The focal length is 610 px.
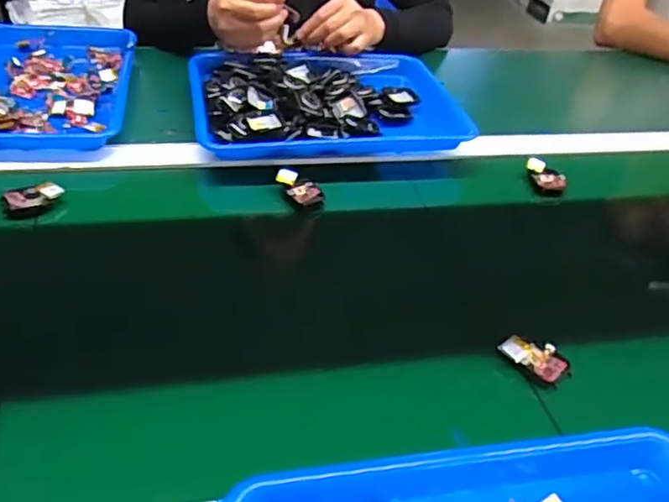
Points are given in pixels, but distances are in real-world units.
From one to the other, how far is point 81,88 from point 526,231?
43.34 inches

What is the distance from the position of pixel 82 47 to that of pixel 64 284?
38.6 centimetres

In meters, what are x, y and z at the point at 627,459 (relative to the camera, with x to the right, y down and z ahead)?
(0.205, 0.147, 0.442)

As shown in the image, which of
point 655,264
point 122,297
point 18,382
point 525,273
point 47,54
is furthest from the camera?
point 525,273

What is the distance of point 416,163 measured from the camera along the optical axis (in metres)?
0.751

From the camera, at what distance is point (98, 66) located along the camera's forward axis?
78.5 centimetres

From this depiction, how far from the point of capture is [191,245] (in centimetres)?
109.9

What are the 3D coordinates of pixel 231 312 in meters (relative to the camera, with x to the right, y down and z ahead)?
(-0.194, 0.115, 1.127)

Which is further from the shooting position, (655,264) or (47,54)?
(655,264)

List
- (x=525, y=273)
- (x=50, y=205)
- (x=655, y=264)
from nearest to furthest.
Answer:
(x=50, y=205) < (x=655, y=264) < (x=525, y=273)

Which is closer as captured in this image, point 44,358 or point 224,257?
point 44,358

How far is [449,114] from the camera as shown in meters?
0.780

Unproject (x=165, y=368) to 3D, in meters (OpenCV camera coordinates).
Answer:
(-0.304, 0.211, 1.077)

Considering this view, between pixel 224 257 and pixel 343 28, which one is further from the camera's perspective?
pixel 224 257

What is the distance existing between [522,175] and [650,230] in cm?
70.4

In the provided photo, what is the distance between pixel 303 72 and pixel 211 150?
19.9 cm

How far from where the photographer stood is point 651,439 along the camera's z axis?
17.38 inches

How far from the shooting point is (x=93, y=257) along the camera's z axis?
101.1cm

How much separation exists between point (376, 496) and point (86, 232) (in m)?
0.769

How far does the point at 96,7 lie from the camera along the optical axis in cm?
125.2

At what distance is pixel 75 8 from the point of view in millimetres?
1250

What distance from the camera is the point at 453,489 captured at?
1.371ft

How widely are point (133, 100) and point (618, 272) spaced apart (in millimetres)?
1114
